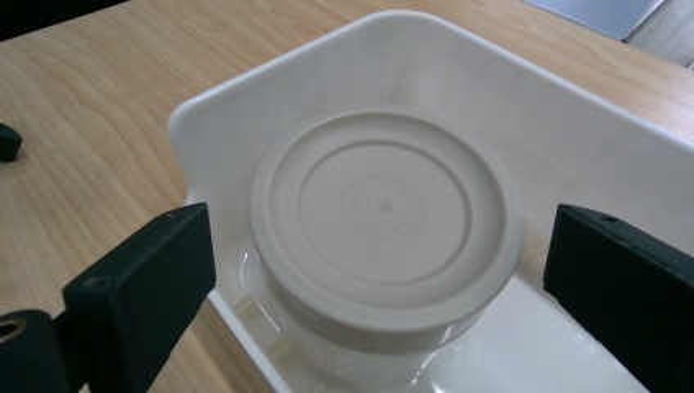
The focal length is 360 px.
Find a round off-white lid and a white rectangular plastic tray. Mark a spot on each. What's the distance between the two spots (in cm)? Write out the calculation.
Round off-white lid: at (387, 223), depth ≈ 10.3 cm
White rectangular plastic tray: at (586, 158), depth ≈ 14.1 cm
Gap across the image ≈ 8.7 cm
Depth gap = 14.1 - 10.3 = 3.8 cm
Distance = √(gap across the image² + depth gap²) = √(8.7² + 3.8²) = 9.5 cm
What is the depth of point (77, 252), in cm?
18.9
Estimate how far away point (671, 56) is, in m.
1.452
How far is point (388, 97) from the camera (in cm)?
19.3
